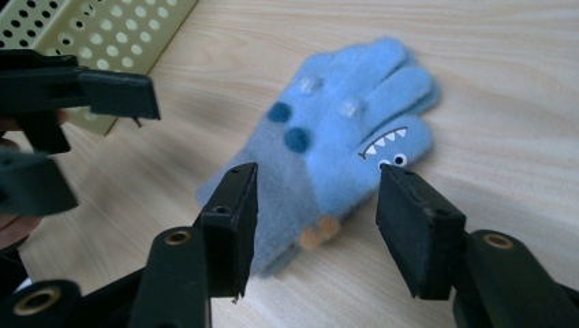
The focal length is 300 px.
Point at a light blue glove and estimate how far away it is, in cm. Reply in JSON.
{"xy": [340, 126], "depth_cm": 15.2}
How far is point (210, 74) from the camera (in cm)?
24.7
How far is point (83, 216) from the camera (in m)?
0.25
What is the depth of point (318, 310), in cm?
13.3
